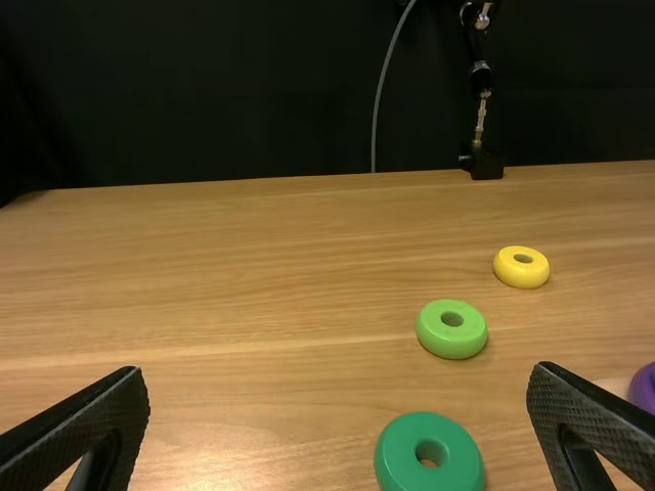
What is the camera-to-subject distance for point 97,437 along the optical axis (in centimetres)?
6.4

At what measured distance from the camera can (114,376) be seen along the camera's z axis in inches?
2.94

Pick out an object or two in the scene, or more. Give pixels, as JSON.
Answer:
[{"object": "dark green ring", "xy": [428, 456]}]

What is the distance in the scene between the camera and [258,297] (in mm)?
360

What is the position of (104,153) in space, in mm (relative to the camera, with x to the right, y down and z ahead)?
(-371, -147, 653)

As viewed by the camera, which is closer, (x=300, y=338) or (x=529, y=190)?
(x=300, y=338)

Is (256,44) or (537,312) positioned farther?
(256,44)

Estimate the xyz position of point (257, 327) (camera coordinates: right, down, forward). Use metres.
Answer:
(-0.060, 0.069, 0.325)

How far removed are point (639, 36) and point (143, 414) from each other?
83.8 cm

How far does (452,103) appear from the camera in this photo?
65.8cm

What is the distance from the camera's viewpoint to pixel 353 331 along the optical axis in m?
0.32

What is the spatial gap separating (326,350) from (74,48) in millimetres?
588

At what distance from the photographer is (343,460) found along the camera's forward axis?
0.746ft

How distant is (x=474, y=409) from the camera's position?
254 millimetres

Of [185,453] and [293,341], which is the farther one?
[293,341]

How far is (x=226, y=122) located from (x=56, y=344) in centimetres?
43.4

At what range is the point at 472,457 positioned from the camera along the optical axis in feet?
0.68

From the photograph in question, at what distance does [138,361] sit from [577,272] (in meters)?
0.39
